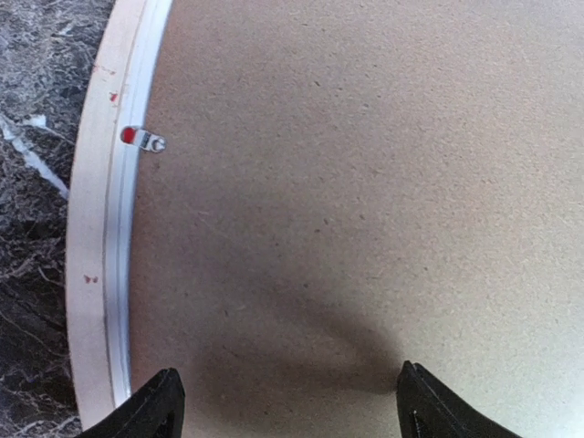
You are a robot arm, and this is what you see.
Question: Please identify which of the brown backing board at (365, 182) and point (159, 394) is nearest the camera.
Answer: Point (159, 394).

Question: depth from camera for point (328, 401)
Roughly is fine. Spell it out.
Answer: Eleven centimetres.

Question: What's the depth of point (52, 46) in this frame? Roughly is fine. Spell it out.
Answer: Eleven centimetres.

Question: If I drew a straight line from the brown backing board at (365, 182) to point (159, 394), how long would it be? Roughly is fine. Spell it out.
Answer: Ten centimetres.

Question: Could you tell me how far apart point (52, 46) and point (377, 158) really are? Roughly is fine. Spell it out.
Answer: Seventeen centimetres.

Question: i need the depth for point (98, 406)
Roughly is fine. Spell it out.
Answer: Ten centimetres.

Question: How far is point (410, 328) from where the picture was taken? Roughly is fine. Spell it out.
Answer: Eleven centimetres.

Question: How far does point (86, 48) lie from the point of view of this shot? Roughly is fine. Spell it out.
Answer: Twelve centimetres.

